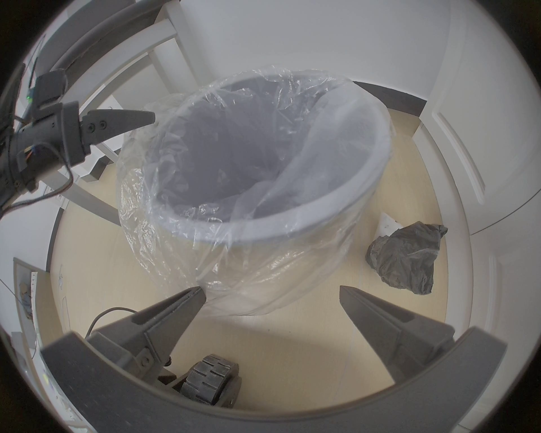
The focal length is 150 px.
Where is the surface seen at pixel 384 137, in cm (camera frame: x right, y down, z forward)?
(8.0, -5.5, 7.7)

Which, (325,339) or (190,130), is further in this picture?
(325,339)

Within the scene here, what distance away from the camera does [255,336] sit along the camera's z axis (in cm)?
23.6

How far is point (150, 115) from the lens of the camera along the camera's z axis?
10.3 cm

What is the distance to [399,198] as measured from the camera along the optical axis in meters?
0.293

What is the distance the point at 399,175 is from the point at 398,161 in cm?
5.5

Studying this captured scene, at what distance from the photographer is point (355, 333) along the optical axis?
0.207m

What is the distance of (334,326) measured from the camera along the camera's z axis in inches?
8.70

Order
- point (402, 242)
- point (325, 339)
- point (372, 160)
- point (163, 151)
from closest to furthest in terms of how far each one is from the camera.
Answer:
point (372, 160) < point (163, 151) < point (402, 242) < point (325, 339)

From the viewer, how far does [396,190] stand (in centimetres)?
30.1

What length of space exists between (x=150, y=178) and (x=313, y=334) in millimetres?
337

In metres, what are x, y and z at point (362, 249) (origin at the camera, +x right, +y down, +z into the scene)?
(0.191, 0.067, 0.267)

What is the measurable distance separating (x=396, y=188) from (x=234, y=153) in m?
0.397

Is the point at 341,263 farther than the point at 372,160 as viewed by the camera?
Yes

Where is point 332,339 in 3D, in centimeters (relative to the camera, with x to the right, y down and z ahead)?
(11.6, 23.1, 21.1)

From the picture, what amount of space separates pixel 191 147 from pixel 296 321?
0.331 metres

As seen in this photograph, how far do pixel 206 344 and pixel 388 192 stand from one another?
0.561 meters

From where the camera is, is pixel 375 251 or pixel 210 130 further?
pixel 375 251

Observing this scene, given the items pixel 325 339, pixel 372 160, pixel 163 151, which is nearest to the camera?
pixel 372 160

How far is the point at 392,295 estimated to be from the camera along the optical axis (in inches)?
8.59

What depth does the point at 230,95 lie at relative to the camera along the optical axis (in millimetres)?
153

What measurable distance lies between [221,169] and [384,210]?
0.356m

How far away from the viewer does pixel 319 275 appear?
25.9cm
